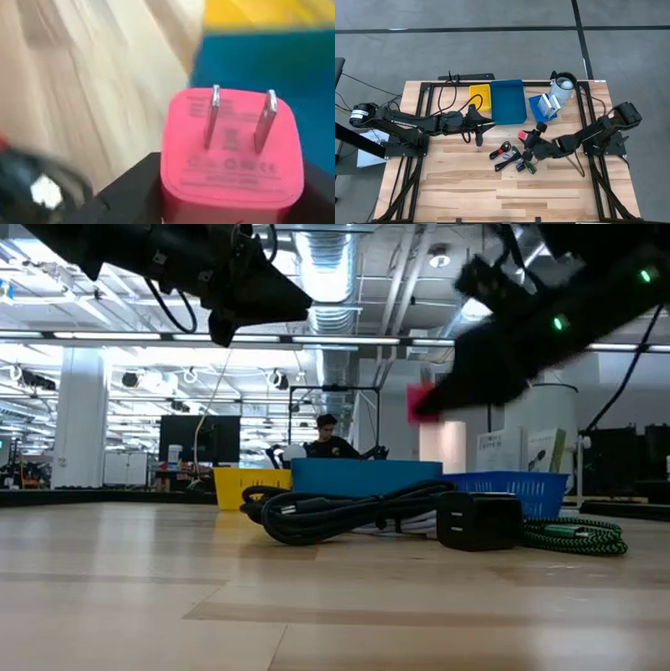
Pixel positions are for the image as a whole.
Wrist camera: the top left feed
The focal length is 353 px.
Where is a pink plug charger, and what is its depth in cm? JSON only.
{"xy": [231, 179], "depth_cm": 8.1}
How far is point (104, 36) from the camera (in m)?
0.326
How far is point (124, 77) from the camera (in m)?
0.299
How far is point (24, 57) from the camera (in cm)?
27.6
